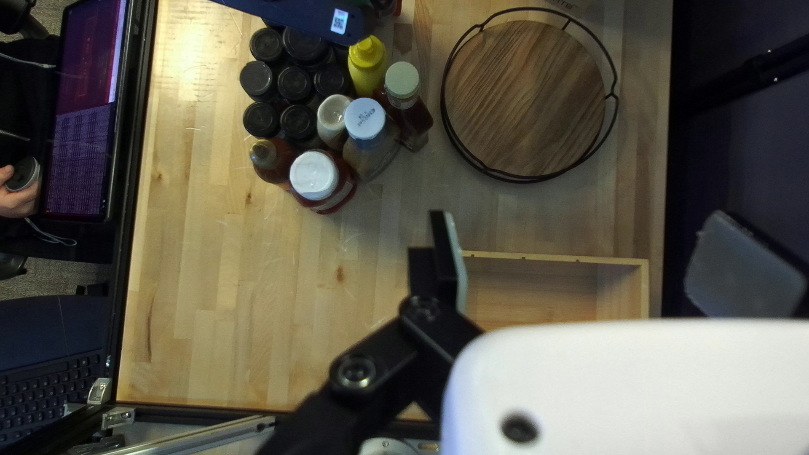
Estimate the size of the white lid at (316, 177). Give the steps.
Real size ≈ 5.5 cm
Endpoints: (295, 159), (333, 191)
Apparent size = sqrt((333 - 295)^2 + (191 - 159)^2) = 50 px
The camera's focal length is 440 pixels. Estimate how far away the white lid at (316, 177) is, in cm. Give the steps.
Depth = focal length * real size / apparent size = 440 * 5.5 / 50 = 48.4 cm
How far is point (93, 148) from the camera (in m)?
0.66
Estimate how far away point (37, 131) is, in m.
0.87
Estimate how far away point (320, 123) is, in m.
0.51
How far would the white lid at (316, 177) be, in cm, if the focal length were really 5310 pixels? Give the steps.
Depth = focal length * real size / apparent size = 5310 * 5.5 / 50 = 584.1 cm
